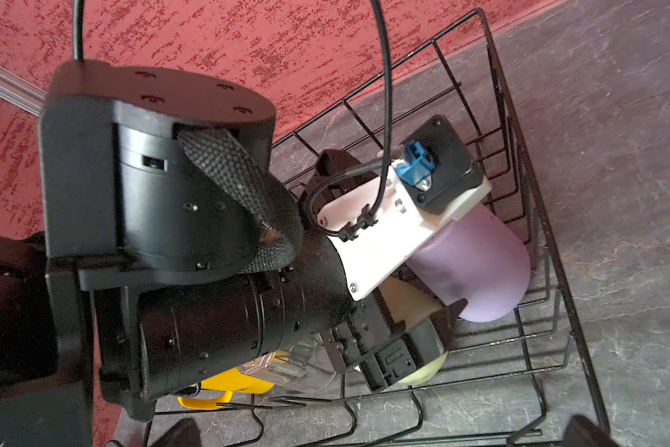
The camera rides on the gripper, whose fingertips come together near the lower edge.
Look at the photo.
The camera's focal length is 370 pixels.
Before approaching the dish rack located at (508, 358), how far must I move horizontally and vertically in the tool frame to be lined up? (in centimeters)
Right by 11.6 centimetres and down by 15.3 centimetres
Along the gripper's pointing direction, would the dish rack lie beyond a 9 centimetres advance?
Yes
